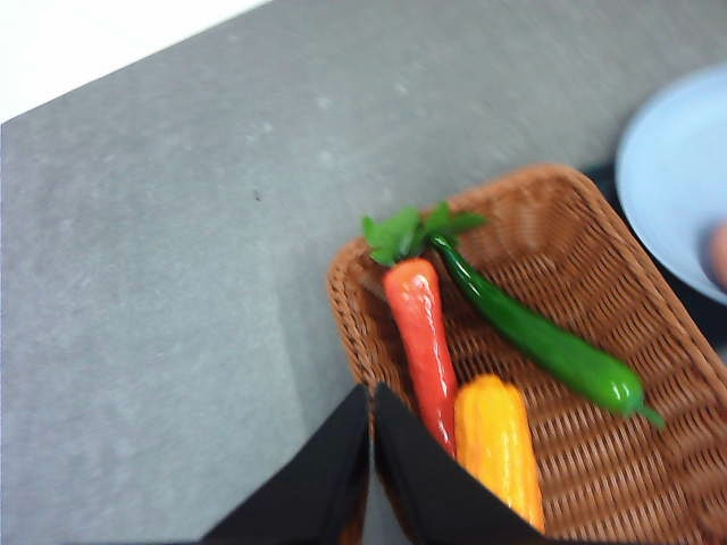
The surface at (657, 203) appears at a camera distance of 39.4 cm.
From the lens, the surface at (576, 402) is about 34.0 cm away.
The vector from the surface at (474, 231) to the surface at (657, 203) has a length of 14.4 cm.
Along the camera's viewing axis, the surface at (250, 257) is 47.8 cm out.
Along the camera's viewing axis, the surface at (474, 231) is 37.9 cm out.
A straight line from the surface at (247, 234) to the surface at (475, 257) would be 22.2 cm long.
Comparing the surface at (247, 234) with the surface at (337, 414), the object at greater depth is the surface at (247, 234).
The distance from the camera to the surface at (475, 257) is 39.6 cm.
